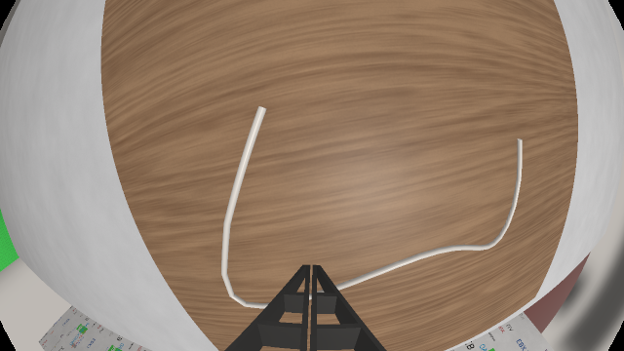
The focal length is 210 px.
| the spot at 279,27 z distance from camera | 6.6 cm |
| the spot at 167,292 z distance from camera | 10.3 cm |
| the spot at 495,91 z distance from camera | 6.9 cm |
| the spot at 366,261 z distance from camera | 9.1 cm |
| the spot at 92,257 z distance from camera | 10.2 cm |
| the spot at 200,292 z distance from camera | 10.0 cm |
